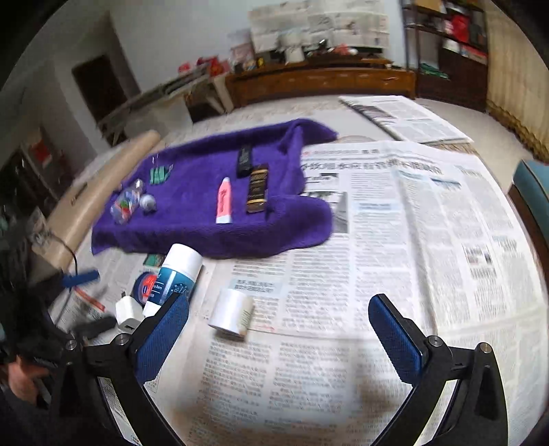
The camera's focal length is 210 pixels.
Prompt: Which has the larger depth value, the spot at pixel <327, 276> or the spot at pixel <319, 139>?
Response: The spot at pixel <319, 139>.

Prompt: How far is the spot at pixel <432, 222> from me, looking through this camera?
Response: Approx. 6.9 inches.

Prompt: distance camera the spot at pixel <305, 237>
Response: Approx. 7.5 inches.

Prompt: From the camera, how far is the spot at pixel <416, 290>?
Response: Approx. 5.6 inches.

